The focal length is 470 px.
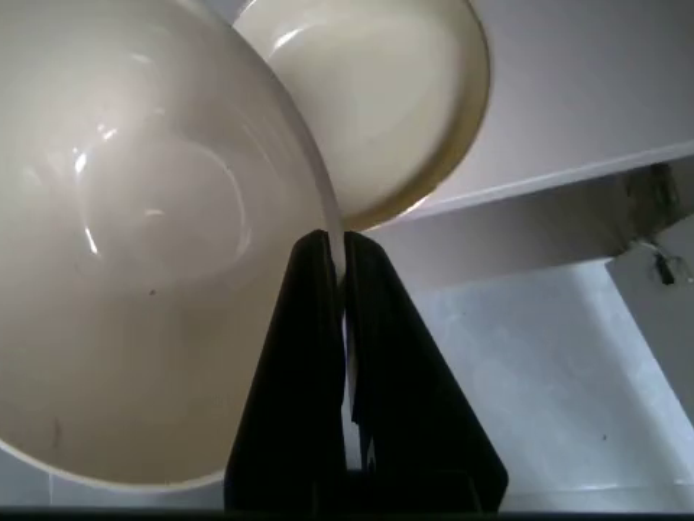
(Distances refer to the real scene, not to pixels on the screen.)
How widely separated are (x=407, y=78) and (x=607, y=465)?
0.51m

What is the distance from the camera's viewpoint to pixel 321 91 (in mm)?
305

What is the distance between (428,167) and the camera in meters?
0.29

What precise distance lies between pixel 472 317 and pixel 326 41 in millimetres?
430

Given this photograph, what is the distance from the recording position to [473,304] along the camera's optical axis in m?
0.64

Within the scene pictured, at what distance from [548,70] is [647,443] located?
480 millimetres

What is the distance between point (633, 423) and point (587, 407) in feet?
0.16

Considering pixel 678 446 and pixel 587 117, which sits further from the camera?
pixel 678 446

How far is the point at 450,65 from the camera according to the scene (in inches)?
11.42

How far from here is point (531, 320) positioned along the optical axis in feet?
2.03

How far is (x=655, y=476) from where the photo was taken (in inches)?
22.03

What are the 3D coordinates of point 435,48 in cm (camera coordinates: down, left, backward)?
(-12.9, -5.3, -29.4)

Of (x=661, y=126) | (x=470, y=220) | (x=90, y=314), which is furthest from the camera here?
(x=470, y=220)

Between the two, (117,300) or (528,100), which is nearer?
(117,300)

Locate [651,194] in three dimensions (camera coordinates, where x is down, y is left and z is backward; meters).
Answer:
(-0.052, -0.240, -0.400)

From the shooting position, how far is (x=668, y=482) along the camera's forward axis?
55.7 cm

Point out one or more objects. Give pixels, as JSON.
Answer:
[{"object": "cream bowl", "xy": [87, 217]}]

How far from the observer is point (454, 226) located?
55.0 centimetres
